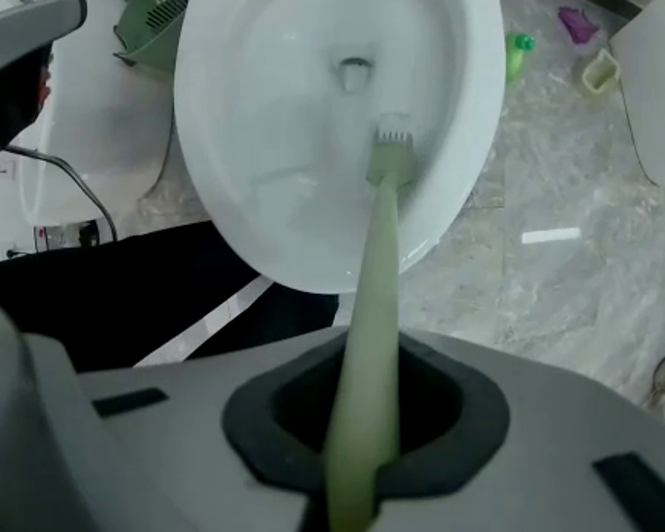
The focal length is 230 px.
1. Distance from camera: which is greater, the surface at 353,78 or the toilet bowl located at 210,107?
The surface at 353,78
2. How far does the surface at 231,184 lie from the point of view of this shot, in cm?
20.9 cm
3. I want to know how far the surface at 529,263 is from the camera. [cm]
50.3 cm
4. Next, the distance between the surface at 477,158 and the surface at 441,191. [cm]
4.3 cm
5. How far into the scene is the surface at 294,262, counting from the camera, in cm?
21.2 cm
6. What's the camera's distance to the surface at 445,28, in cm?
15.5 cm
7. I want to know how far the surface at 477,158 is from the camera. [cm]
14.9 cm
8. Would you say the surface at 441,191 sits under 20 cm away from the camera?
Yes
